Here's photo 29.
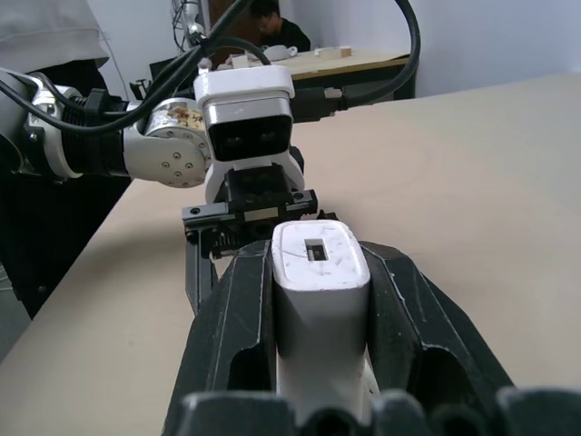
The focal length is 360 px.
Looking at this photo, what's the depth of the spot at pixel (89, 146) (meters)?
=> 0.26 meters
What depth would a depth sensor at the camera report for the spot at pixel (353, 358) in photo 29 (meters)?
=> 0.08 meters
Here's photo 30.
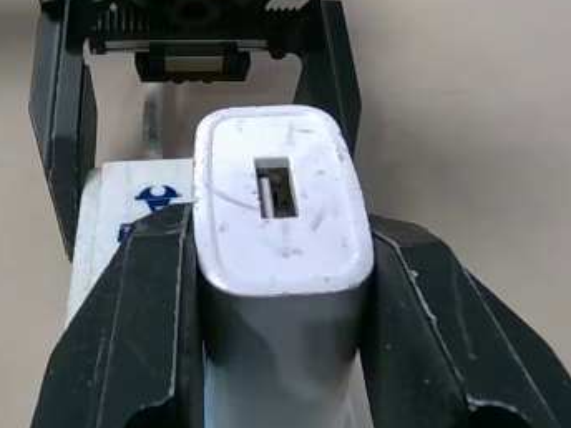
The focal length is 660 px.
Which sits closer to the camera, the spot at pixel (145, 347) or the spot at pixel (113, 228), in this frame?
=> the spot at pixel (145, 347)
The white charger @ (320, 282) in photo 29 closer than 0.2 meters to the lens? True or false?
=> true
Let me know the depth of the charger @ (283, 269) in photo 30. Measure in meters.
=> 0.08 meters
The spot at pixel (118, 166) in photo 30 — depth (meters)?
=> 0.16 meters
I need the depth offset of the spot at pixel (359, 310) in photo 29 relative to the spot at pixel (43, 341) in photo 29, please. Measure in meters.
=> -0.14 meters
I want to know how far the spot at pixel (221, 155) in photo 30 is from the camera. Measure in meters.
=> 0.09 meters
